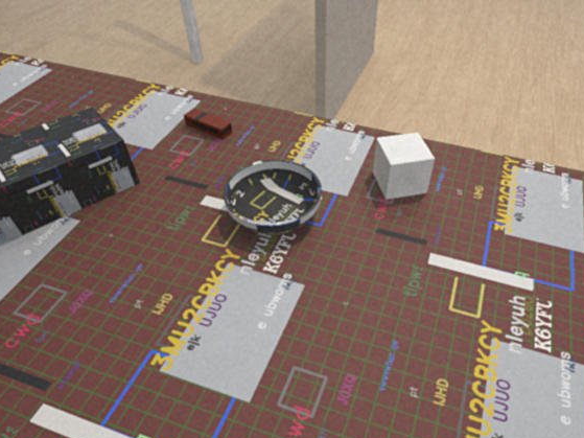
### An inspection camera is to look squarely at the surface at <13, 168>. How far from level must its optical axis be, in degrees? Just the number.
90

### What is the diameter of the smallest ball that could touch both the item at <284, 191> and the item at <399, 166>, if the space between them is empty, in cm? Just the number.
7

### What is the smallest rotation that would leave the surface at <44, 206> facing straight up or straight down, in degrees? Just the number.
90

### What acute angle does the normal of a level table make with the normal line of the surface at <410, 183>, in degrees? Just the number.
90

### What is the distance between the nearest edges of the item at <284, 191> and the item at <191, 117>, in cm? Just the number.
9

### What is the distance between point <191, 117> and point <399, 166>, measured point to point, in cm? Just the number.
27

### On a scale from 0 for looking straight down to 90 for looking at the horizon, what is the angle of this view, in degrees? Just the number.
45

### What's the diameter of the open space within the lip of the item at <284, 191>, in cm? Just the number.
9

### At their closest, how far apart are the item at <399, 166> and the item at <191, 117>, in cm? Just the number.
18

